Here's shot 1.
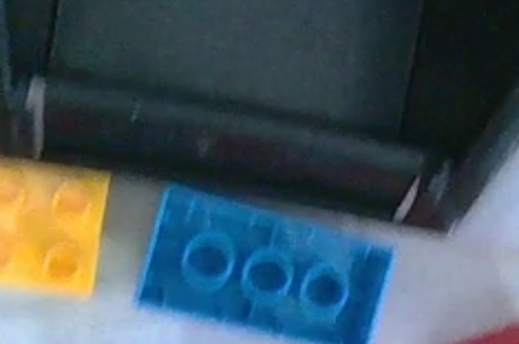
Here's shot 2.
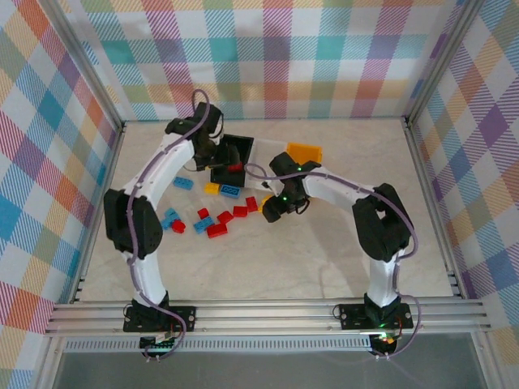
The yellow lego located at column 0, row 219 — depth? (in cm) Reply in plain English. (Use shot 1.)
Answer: It's 21.2 cm away.
